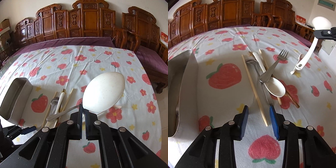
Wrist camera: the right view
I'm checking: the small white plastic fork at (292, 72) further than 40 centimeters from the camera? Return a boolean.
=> false
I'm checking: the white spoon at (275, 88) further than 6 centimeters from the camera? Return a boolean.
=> true
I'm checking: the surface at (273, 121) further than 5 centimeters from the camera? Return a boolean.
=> true
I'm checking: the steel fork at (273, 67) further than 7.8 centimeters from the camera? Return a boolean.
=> true
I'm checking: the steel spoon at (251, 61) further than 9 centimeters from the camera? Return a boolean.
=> true
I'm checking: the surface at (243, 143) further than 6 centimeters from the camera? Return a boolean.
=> true
